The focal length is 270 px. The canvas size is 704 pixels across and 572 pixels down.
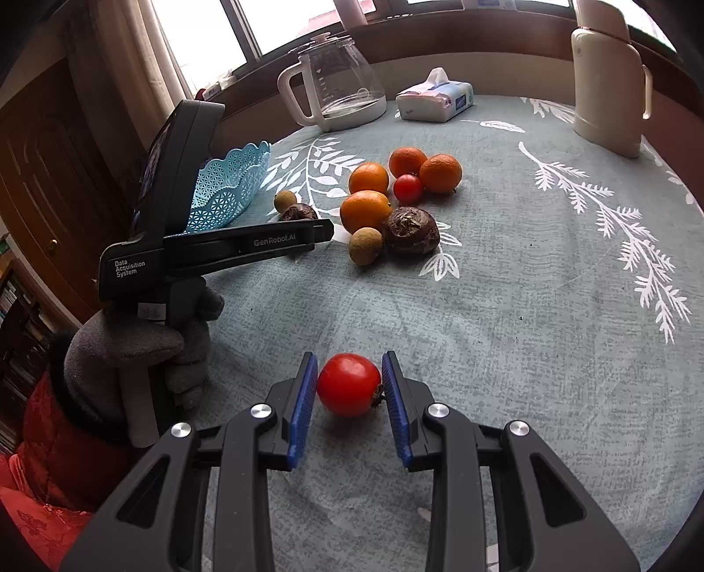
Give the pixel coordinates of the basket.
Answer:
(228, 185)

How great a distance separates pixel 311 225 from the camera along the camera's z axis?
0.537 ft

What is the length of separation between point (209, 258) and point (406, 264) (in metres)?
0.129

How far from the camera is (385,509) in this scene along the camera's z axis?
9.2cm

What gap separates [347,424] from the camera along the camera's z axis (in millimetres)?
125

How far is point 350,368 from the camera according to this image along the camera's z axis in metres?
0.114

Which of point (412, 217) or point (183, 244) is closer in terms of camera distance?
point (183, 244)

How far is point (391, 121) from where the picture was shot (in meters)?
0.403

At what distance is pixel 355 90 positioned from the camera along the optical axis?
0.414 meters

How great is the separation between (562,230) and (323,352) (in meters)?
0.198

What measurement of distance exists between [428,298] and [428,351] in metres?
0.039

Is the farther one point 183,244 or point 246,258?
point 246,258

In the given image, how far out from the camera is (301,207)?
0.227 metres

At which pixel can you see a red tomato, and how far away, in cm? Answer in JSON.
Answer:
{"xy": [348, 384], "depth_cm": 10.9}

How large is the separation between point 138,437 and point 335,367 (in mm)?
137

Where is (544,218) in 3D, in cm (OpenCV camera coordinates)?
(15.6, -5.8, 17.2)

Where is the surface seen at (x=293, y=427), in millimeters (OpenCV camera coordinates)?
(-17, 42, 75)

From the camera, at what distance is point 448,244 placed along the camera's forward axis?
0.620 ft

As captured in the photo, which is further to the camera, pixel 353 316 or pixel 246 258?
pixel 353 316
